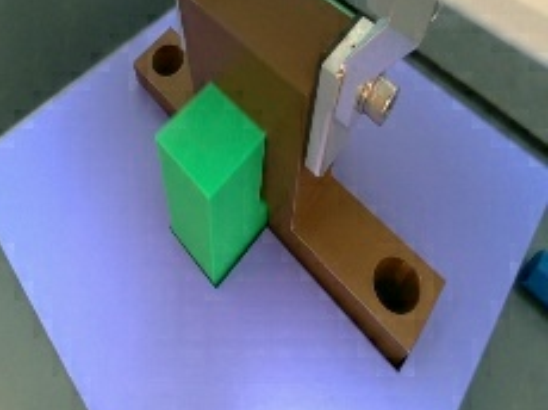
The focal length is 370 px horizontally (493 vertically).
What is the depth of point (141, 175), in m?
0.19
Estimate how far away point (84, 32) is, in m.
0.29
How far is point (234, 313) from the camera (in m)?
0.16
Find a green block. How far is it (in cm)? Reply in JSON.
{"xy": [213, 156], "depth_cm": 13.7}
